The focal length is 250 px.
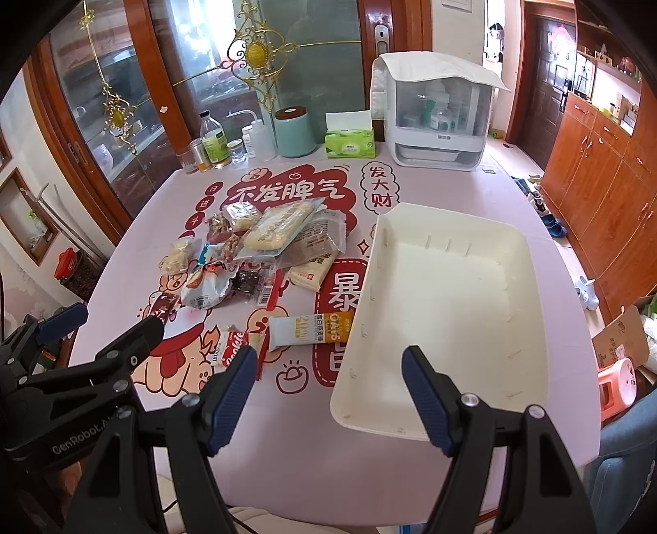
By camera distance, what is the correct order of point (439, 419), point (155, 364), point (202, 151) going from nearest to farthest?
point (439, 419), point (155, 364), point (202, 151)

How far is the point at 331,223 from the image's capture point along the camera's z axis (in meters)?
0.376

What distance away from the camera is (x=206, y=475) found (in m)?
0.046

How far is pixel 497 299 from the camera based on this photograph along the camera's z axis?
337 millimetres

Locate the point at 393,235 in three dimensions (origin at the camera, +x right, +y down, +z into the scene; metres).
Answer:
(0.106, -0.079, 0.403)

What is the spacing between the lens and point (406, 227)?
0.385m

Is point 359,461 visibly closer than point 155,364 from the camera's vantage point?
Yes

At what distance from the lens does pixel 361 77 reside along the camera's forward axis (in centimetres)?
52.8

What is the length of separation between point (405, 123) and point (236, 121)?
49.3 cm

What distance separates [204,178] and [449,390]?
804 millimetres

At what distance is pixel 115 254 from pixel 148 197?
44.50 inches

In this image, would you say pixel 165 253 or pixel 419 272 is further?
pixel 165 253

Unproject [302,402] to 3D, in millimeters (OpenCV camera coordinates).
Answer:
(-34, 152, 293)

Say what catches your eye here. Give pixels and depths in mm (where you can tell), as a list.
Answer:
- orange stool (620, 382)
- empty cream bin (508, 361): 275 mm

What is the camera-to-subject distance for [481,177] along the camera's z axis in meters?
0.525

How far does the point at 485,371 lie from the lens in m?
0.281

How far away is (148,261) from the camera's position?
1.575ft

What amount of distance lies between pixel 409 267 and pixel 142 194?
5.653 feet
